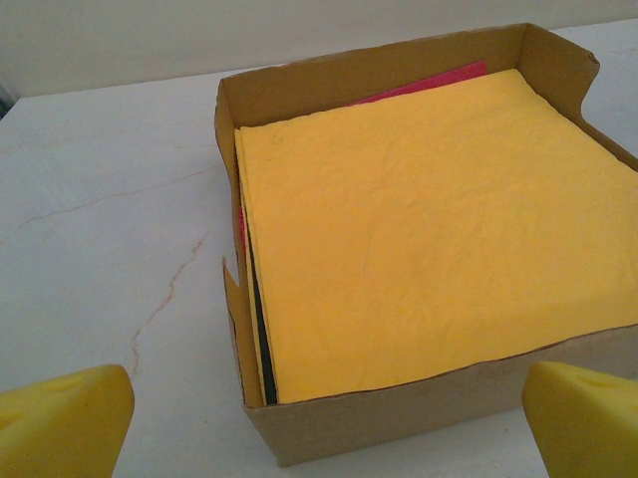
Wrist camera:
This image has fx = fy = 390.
Query: Which of point 133,106 and point 275,150 is at the greater distance from the camera?
Result: Point 133,106.
Query: How much farther than point 587,303 is point 526,56 from the camera? A rough figure will do. Spell it out.
Result: Ten centimetres.
Query: From point 275,150, how far is point 526,56? A rough figure will do. Spell it out.
Result: Eighteen centimetres.
